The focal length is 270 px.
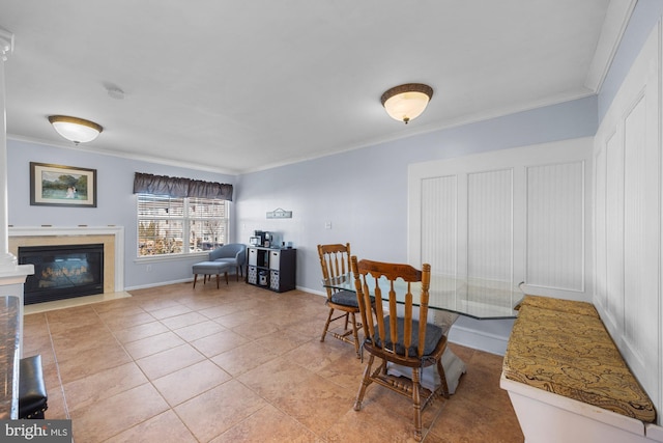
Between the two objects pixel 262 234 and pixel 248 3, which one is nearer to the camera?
pixel 248 3

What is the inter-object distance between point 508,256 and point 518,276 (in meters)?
0.19

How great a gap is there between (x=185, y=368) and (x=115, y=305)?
247 centimetres

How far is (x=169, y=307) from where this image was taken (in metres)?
3.77

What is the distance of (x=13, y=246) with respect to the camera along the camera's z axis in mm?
3682

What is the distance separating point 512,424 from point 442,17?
2446 mm

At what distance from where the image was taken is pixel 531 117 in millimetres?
2498

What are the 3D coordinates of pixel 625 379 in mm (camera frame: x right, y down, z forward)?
(1224, 656, 1125)

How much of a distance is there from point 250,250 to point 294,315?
2151mm

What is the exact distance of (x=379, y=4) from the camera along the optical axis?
1.43 metres

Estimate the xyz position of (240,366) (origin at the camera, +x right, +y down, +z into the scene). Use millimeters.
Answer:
(-764, 1223, 2275)

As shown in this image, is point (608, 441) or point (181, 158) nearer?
point (608, 441)

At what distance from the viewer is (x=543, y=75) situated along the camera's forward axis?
208 centimetres

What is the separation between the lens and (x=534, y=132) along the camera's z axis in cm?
248

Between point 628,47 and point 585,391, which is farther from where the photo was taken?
point 628,47

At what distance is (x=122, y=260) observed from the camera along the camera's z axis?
4.59m

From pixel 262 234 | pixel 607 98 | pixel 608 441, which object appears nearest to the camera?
pixel 608 441

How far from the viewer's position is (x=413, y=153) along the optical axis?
3.26 m

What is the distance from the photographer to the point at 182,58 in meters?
1.92

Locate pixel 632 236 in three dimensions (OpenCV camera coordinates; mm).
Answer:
(1464, 71, 1312)

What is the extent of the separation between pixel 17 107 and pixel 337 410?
13.7 feet

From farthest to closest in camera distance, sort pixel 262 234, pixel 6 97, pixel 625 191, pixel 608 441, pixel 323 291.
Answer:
pixel 262 234, pixel 323 291, pixel 6 97, pixel 625 191, pixel 608 441

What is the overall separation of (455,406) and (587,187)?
2.03 meters
